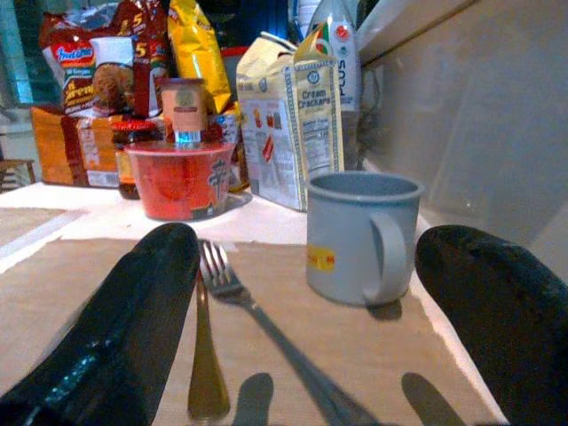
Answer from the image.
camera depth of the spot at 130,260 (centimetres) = 8
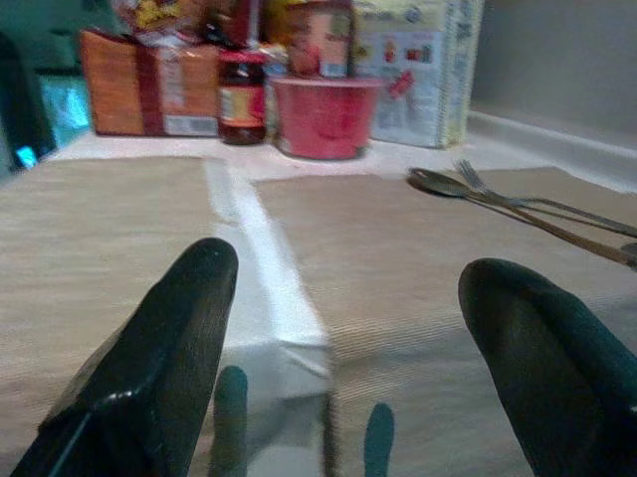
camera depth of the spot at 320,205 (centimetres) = 32
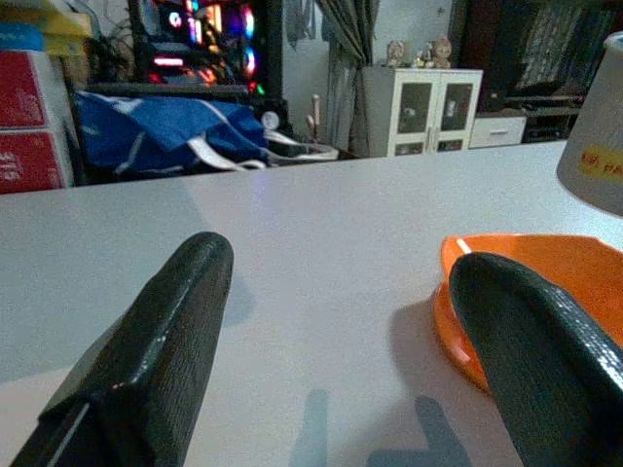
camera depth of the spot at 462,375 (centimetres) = 28
